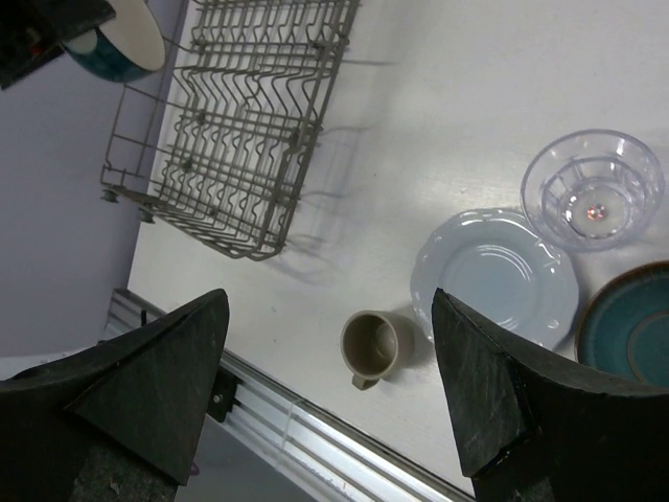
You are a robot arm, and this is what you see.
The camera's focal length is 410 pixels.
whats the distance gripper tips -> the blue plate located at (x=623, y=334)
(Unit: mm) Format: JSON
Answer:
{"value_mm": 288}
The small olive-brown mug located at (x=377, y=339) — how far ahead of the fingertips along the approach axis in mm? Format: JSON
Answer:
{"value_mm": 130}
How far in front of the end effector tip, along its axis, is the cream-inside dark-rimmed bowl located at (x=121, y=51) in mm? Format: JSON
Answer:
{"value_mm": 304}
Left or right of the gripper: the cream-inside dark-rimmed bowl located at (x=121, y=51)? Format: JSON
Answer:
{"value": "left"}
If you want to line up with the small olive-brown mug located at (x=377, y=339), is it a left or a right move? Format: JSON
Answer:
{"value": "right"}
